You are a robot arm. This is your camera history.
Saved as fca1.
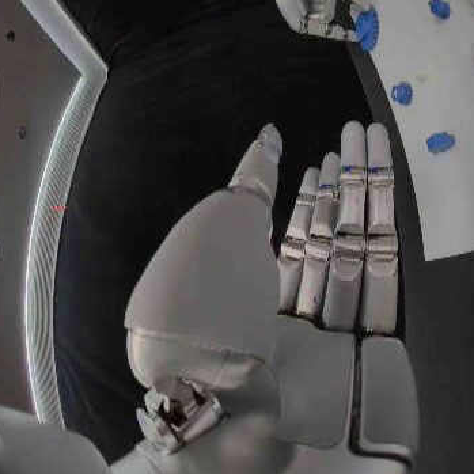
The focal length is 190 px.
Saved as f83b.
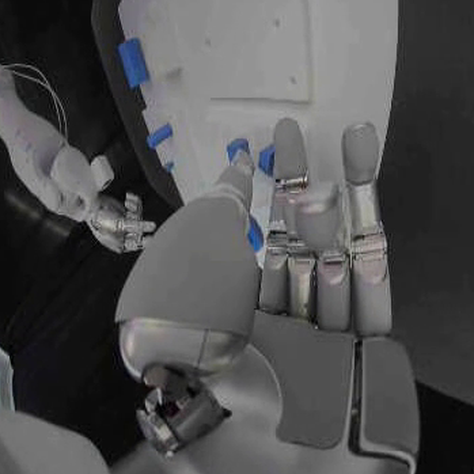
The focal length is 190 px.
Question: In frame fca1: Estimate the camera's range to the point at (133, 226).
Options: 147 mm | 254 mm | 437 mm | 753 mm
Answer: 753 mm

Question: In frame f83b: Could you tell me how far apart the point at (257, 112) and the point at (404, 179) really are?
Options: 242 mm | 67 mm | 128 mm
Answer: 128 mm

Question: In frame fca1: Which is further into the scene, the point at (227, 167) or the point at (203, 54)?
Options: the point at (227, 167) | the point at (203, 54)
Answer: the point at (203, 54)

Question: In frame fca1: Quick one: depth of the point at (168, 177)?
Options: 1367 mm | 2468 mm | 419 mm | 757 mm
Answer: 757 mm

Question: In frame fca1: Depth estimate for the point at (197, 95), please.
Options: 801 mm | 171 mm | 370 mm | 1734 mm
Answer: 801 mm

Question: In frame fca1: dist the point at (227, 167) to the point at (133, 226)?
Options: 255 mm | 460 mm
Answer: 460 mm

